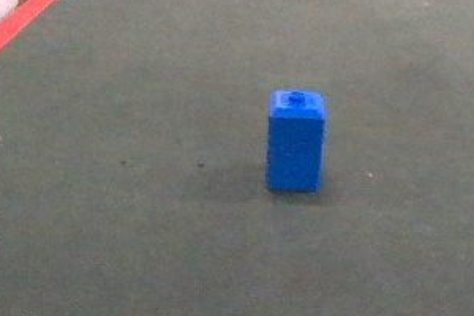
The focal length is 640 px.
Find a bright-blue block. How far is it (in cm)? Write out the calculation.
Position in the image: (297, 117)
Edges: (294, 190), (298, 90)
Apparent size = sqrt((298 - 294)^2 + (190 - 90)^2) = 100 px
Physical size ≈ 8.4 cm
Distance from the camera = focal length * physical size / apparent size = 640 * 8.4 / 100 = 53.8 cm
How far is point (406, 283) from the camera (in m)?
0.451
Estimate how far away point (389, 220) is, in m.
0.520
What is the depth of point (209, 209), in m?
0.522
